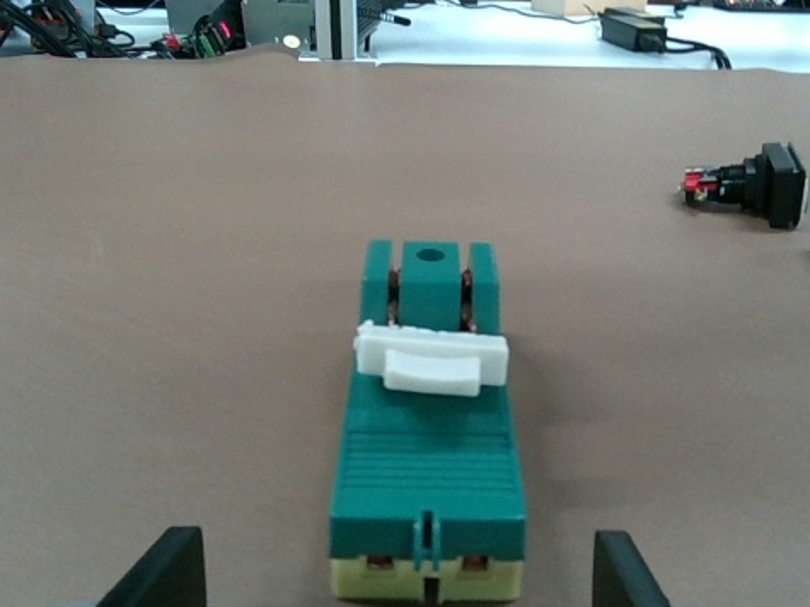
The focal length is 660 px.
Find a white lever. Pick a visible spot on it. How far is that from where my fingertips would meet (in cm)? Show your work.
Where the fingertips would meet: at (398, 567), depth ≈ 16.4 cm
White lever: at (432, 358), depth ≈ 16.1 cm
Forward = object depth − fingertip depth = 16.1 − 16.4 = -0.3 cm
Right of the fingertips ≈ 0.8 cm
Down from the fingertips ≈ -5.2 cm
Straight-line distance = √(forward² + right² + down²) = √((-0.3)² + 0.8² + (-5.2)²) = 5.3 cm
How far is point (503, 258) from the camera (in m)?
0.311
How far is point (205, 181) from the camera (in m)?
0.384
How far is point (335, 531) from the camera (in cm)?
14.1
